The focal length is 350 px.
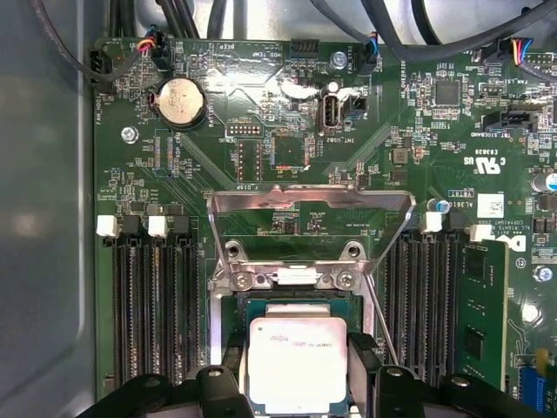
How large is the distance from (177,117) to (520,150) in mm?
161

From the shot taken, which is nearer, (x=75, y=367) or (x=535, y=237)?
(x=75, y=367)

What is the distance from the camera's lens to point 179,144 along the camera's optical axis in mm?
157

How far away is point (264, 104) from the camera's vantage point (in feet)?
0.520

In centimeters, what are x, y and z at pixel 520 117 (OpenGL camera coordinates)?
(11.1, 4.4, -15.5)

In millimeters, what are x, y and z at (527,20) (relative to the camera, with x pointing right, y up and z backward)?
(109, 84, -148)

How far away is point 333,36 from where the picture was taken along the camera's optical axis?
0.172 metres

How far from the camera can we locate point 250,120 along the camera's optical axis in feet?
0.520

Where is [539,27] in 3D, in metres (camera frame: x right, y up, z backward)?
(0.133, 0.094, -0.173)

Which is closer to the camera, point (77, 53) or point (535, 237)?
point (77, 53)

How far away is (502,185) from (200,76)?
0.152 meters

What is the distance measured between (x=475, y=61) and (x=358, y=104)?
0.206ft

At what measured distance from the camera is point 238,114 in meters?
0.158

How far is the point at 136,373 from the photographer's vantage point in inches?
6.19

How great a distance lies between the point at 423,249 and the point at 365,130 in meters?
0.062

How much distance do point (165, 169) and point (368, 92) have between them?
10.0 cm

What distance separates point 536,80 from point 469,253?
0.092m

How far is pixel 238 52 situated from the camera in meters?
0.157

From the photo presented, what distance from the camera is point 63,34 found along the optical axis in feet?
0.443

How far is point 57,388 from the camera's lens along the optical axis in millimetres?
134
